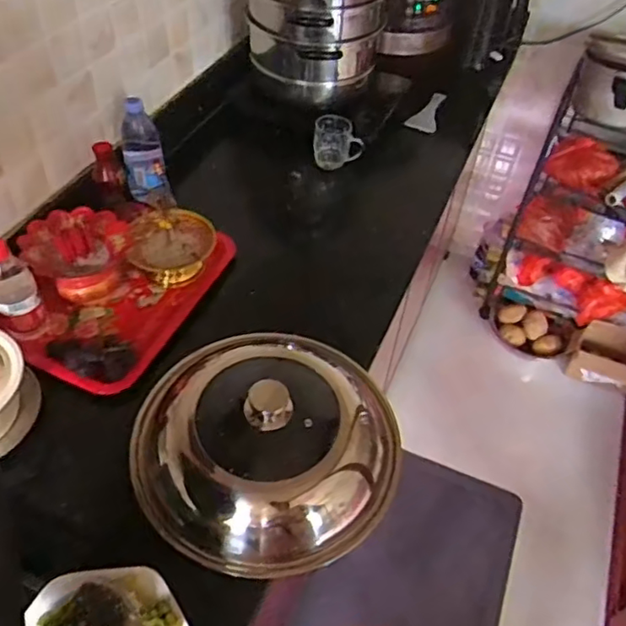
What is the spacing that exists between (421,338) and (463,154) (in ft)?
2.676

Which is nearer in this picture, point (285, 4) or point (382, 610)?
point (285, 4)

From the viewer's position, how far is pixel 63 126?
978 mm

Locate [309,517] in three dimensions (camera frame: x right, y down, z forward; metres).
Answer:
(-0.005, 0.285, 0.836)

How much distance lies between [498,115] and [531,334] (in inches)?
29.97

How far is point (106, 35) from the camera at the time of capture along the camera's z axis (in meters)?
0.990

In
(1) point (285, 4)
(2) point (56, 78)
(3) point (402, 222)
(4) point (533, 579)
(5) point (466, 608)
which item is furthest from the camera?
(4) point (533, 579)

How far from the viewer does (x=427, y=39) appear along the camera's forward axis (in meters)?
1.457

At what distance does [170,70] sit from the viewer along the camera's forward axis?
1.208 meters

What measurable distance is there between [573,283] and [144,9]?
1.545 m

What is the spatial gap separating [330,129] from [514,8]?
652 mm

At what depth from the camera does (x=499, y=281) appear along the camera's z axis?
216.4 centimetres

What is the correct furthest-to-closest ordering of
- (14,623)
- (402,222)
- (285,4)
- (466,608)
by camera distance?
(466,608) > (402,222) > (285,4) > (14,623)

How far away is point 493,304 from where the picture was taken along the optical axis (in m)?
2.234

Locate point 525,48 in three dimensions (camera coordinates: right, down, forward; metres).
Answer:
(0.610, -0.760, 1.725)

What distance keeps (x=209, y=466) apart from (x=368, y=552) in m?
1.062

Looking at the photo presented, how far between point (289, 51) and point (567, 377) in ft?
4.763

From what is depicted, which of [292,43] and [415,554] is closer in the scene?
[292,43]

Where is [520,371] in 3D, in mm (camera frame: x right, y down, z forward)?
(739, 208, 2131)

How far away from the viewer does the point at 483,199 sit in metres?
2.295

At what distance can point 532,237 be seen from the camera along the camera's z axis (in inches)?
74.19

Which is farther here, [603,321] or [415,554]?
[603,321]

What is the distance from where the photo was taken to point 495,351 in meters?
2.143
